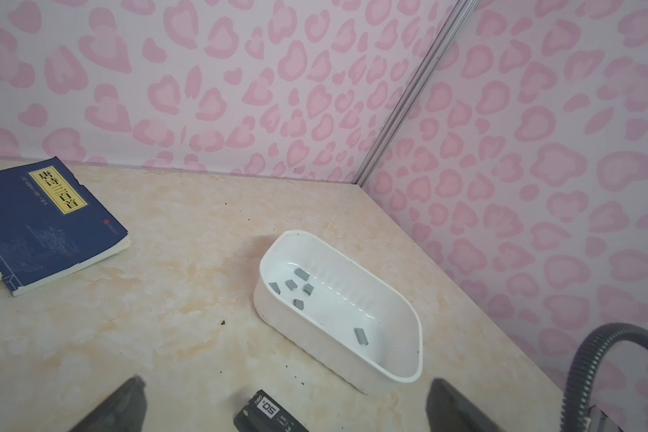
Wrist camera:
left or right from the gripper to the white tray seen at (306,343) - right
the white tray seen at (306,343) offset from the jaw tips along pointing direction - 22 cm
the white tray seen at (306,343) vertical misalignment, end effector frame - down: 21 cm
